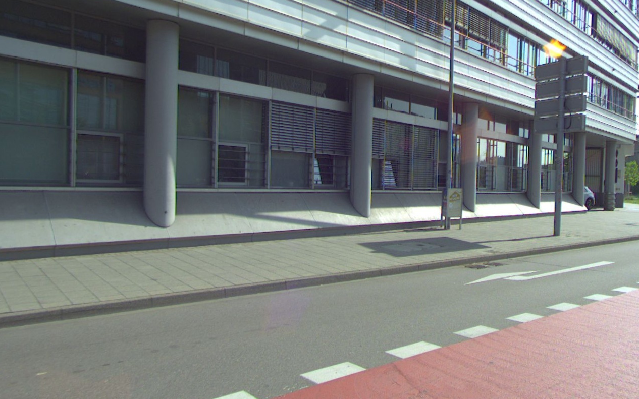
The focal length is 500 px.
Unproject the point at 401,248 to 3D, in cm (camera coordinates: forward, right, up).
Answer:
(1112, 184, -105)

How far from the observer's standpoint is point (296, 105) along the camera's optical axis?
43.0 ft

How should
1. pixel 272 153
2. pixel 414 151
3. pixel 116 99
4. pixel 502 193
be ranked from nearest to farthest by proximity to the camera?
pixel 116 99
pixel 272 153
pixel 414 151
pixel 502 193

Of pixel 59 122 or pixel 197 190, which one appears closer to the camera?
pixel 59 122

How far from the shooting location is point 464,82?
16407 millimetres

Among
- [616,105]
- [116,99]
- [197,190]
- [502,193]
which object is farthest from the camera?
[616,105]

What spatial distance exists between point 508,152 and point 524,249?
12.6m

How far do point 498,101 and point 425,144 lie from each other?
11.5 feet

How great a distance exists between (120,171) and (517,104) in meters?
15.3

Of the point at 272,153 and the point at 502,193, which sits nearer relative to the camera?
the point at 272,153

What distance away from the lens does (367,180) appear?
14083mm

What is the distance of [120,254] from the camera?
8964 mm

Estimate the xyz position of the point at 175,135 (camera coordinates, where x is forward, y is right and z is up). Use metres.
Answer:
(10.20, -2.87, 1.23)

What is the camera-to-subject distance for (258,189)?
40.5 feet

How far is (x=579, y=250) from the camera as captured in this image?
40.2 feet

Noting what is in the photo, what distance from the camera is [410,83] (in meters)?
15.9

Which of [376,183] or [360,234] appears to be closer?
[360,234]

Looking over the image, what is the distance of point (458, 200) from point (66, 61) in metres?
11.2

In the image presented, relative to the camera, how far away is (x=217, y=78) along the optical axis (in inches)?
450

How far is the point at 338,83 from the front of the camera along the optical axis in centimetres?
1439

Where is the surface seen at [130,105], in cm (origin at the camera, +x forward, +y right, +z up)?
(1060, -391, 189)

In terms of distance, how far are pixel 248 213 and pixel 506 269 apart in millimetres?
5729

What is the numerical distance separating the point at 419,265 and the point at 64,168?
689 cm
